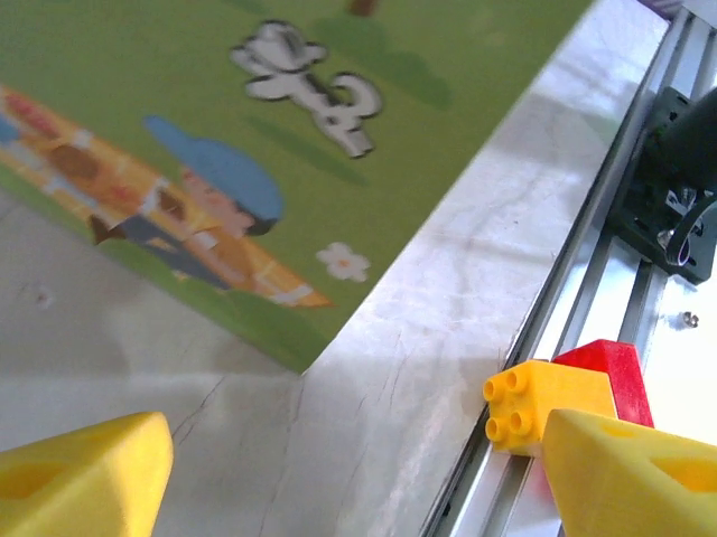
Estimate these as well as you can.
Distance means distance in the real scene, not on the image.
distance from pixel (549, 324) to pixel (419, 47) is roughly 7.7 in
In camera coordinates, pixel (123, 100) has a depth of 3.8 in.
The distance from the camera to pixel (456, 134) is 2.7 in.
